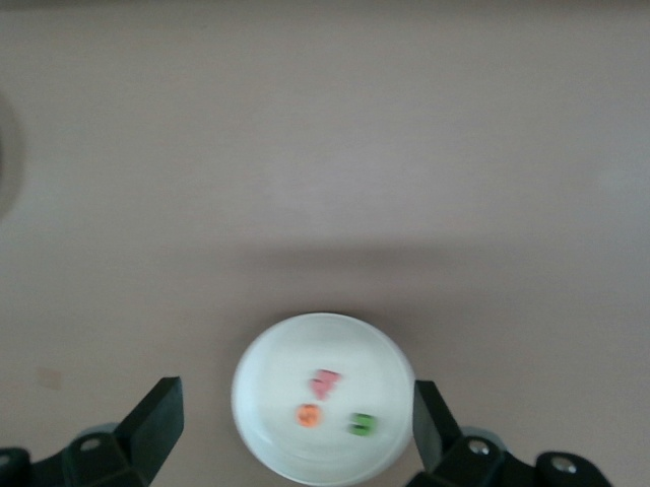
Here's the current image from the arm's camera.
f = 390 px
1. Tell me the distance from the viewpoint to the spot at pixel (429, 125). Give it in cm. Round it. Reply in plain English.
Somewhere near 42 cm.
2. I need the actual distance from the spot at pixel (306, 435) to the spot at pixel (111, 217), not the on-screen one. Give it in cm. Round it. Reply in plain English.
~34 cm
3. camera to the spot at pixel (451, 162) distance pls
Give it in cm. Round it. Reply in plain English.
The depth is 42 cm.
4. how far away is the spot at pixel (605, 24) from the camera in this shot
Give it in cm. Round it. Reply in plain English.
It's about 41 cm away.
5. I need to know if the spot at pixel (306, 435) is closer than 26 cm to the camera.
no
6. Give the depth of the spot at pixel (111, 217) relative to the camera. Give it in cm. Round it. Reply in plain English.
45 cm, roughly.
